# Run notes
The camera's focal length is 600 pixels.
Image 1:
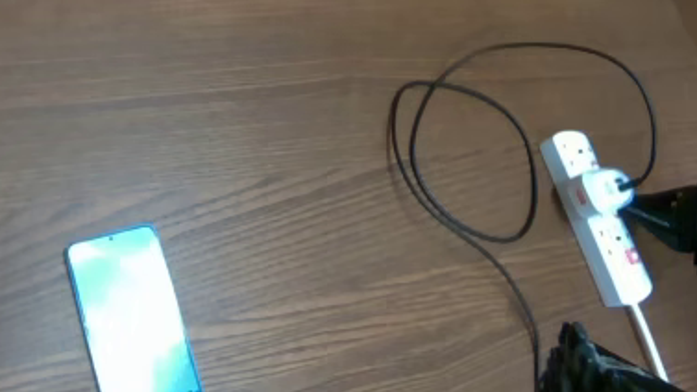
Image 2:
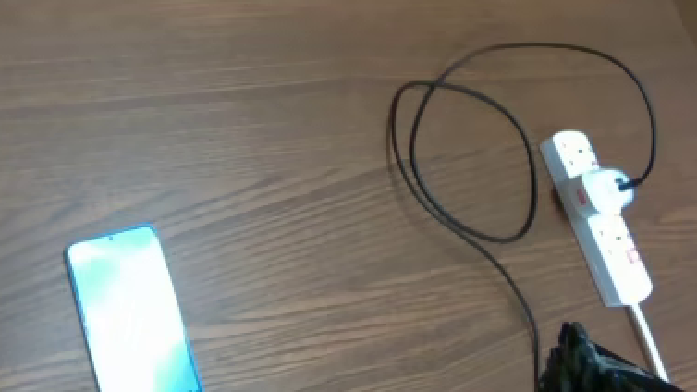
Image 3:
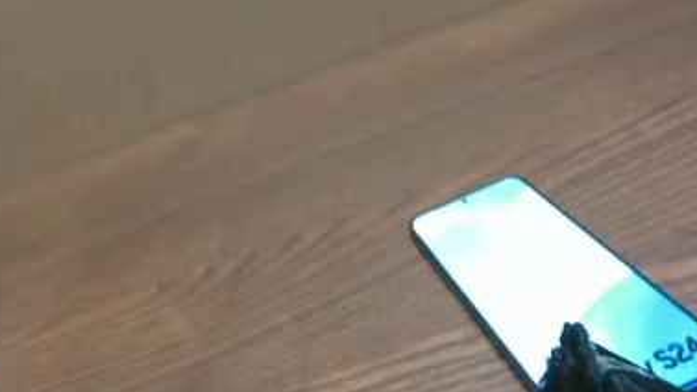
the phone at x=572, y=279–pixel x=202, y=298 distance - 21.4 cm
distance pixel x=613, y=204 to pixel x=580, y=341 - 28.0 cm
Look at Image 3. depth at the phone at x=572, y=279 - 31.1 cm
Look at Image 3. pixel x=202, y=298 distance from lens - 38.0 cm
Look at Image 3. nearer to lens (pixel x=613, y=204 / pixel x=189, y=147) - Pixel x=613, y=204
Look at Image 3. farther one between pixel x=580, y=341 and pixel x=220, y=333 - Pixel x=220, y=333
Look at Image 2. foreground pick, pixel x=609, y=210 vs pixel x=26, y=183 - Pixel x=26, y=183
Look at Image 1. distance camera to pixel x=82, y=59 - 52.1 cm
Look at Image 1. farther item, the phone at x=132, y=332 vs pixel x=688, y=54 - Pixel x=688, y=54
